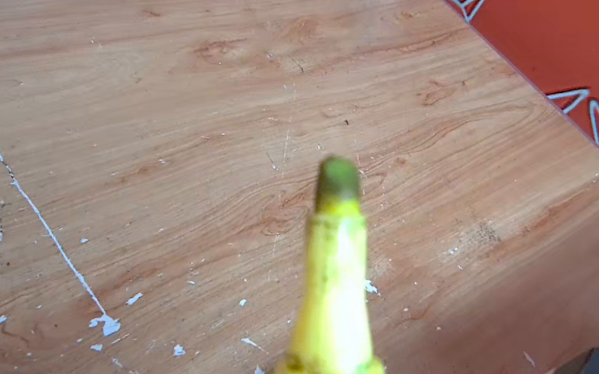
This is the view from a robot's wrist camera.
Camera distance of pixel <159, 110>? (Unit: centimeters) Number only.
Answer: 38.9
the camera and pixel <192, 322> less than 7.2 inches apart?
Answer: No.
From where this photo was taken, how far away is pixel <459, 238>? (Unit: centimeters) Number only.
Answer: 38.4
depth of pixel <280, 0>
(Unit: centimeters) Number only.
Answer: 53.9
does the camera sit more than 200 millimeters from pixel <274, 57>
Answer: Yes.
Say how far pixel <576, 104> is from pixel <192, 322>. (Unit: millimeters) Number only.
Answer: 585
